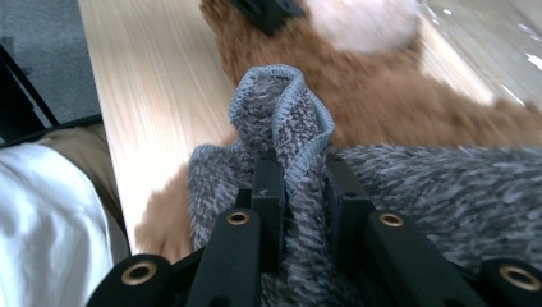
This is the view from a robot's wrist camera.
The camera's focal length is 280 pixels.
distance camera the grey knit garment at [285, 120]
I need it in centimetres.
I'd estimate 10.2 cm.
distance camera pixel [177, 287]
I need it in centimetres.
I'd estimate 6.1 cm.
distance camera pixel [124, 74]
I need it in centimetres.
I'd estimate 24.8 cm.
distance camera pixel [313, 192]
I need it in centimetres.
I'd estimate 8.7 cm.
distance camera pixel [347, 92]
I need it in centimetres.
I'd estimate 13.5 cm.
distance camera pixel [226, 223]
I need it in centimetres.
I'd estimate 6.7 cm.
